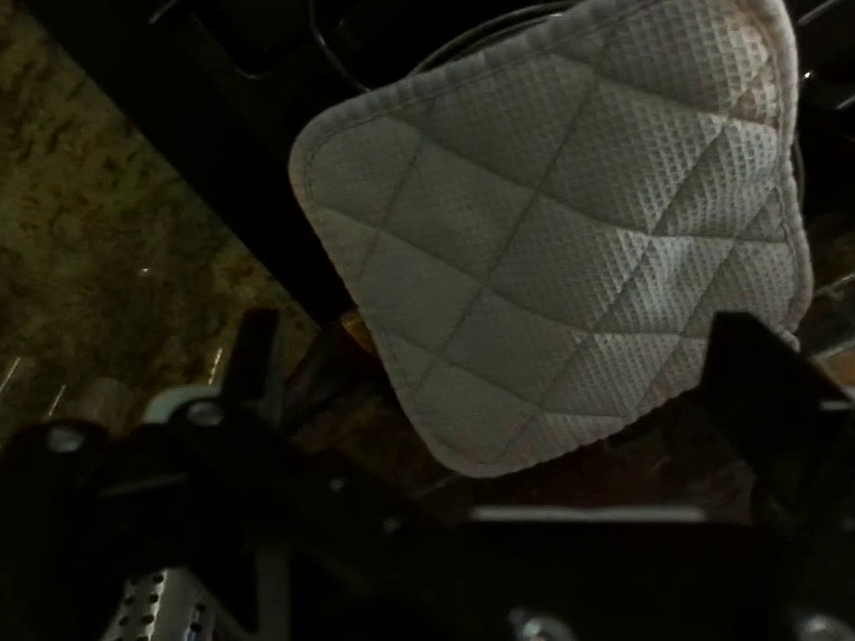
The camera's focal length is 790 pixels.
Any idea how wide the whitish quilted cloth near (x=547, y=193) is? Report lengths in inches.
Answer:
7.5 inches
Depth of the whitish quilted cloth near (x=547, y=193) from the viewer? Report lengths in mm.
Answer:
307 millimeters
